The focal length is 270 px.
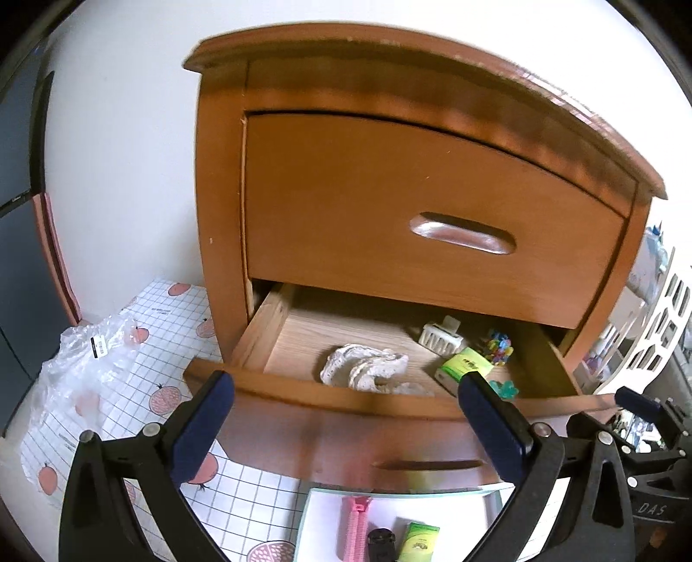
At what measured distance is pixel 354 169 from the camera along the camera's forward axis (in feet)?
0.59

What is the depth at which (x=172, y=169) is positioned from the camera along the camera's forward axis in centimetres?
52.8

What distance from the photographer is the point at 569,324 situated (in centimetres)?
22.5

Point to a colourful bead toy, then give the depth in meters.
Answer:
[499,348], 0.297 meters

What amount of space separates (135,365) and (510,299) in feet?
2.14

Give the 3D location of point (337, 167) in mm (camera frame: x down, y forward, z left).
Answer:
(-96, 180, 6)

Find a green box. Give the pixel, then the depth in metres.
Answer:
[465, 365], 0.277 metres

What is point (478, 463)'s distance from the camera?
0.17m

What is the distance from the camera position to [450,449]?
159 millimetres

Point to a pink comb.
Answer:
(356,527)

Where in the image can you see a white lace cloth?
(363, 368)

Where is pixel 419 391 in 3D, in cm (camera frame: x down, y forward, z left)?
(8.9, 23.4, -7.0)

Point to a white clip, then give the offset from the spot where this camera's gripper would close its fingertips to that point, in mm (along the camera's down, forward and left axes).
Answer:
(440, 335), offset (12, 182, -119)

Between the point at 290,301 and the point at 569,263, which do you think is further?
the point at 290,301

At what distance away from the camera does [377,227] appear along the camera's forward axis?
0.664 ft

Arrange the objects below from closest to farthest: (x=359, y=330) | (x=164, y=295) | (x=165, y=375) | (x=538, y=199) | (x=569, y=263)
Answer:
(x=538, y=199) < (x=569, y=263) < (x=359, y=330) < (x=165, y=375) < (x=164, y=295)

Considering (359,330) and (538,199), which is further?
(359,330)

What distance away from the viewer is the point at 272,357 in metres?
0.29

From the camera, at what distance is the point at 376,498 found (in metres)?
0.29

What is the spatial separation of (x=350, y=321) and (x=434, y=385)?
0.14m

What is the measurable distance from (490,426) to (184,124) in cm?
75.9

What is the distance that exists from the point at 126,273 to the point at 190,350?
1.796ft

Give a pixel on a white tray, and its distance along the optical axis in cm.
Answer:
(328, 509), 27.9 cm
